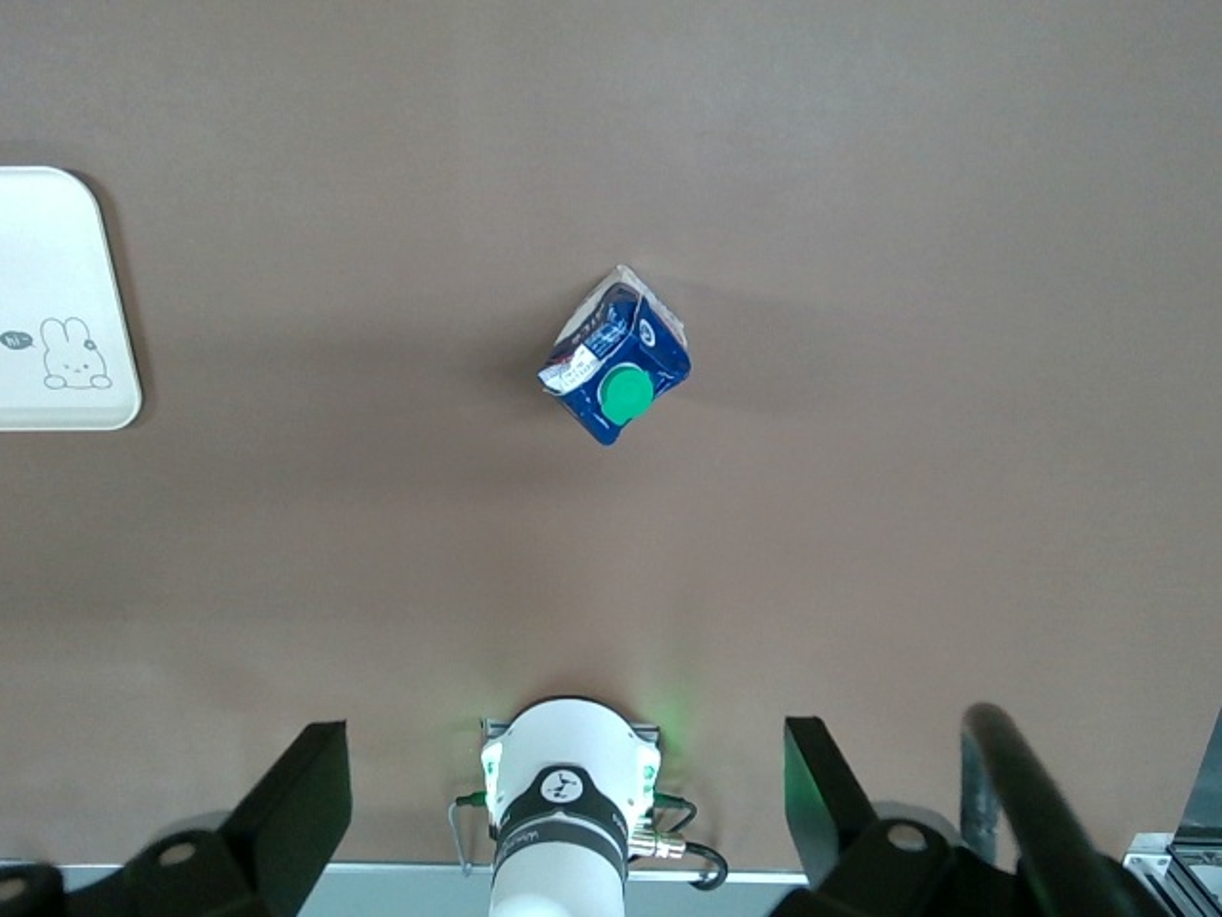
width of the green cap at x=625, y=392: 3.4 centimeters.
